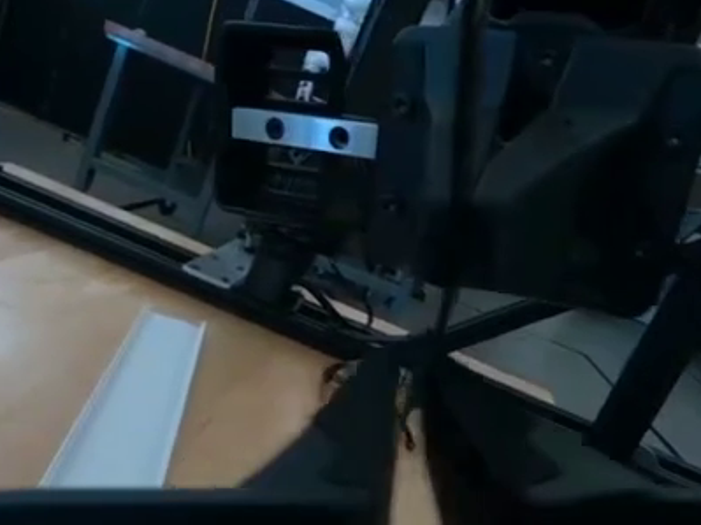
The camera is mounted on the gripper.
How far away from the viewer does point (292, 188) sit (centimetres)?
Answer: 17.7 cm
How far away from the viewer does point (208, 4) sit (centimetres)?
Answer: 419.2 cm
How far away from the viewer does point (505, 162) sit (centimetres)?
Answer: 10.8 cm
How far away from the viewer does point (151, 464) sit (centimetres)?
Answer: 29.9 cm
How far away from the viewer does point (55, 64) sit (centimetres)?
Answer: 412.9 cm
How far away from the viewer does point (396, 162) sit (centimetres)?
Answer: 14.9 cm
